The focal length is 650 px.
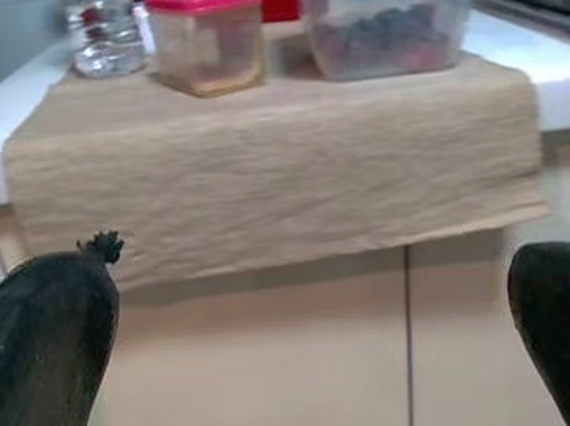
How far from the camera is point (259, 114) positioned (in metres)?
0.409

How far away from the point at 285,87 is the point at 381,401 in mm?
269

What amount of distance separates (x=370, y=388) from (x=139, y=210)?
0.247 m

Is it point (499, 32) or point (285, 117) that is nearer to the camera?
point (285, 117)

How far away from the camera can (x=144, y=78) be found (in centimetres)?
53.7

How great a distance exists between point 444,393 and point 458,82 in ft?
0.863

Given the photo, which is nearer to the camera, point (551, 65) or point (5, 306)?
point (5, 306)

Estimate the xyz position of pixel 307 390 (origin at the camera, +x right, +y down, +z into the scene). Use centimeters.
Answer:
(1.8, 14.3, 52.2)

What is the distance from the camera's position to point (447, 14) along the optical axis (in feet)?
1.414

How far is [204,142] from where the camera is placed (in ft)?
1.324

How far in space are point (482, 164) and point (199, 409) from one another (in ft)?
0.955

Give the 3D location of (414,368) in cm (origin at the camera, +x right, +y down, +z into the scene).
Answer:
(10.4, 12.5, 52.3)

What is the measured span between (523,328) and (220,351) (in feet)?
1.353

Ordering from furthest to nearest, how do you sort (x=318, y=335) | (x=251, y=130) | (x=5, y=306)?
(x=318, y=335), (x=251, y=130), (x=5, y=306)

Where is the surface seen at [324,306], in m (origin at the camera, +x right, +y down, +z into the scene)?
(0.029, 0.070, 0.488)

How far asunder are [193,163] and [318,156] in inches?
3.11

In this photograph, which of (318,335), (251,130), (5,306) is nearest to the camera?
(5,306)

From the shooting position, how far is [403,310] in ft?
1.628

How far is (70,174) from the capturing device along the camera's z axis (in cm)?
40.2

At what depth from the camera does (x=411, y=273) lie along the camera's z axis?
1.587 ft

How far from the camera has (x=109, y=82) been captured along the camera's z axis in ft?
1.768

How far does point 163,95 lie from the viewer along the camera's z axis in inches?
18.91
